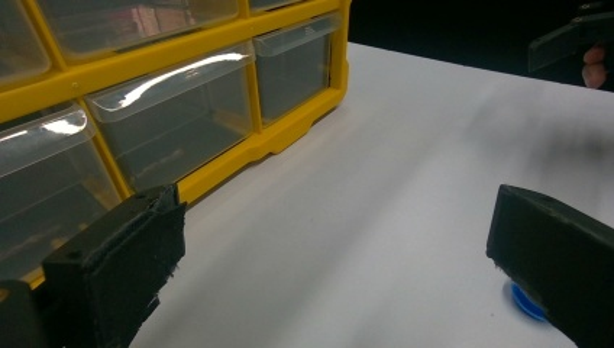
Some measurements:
nearest pick (the point at column 310, row 177, the point at column 458, row 303):
point at column 458, row 303
camera-to-point at column 62, row 41 distance (cm):
14.7
the point at column 167, row 309 camera distance (cm):
18.5
depth reading for the point at column 259, row 251 (cm):
21.7
the point at column 210, row 128 depth (from camera) (cm):
24.4
sensor-to-point at column 401, row 161 distance (cm):
29.6
the point at column 62, row 41 → the point at column 310, row 177 length (cm):
18.8
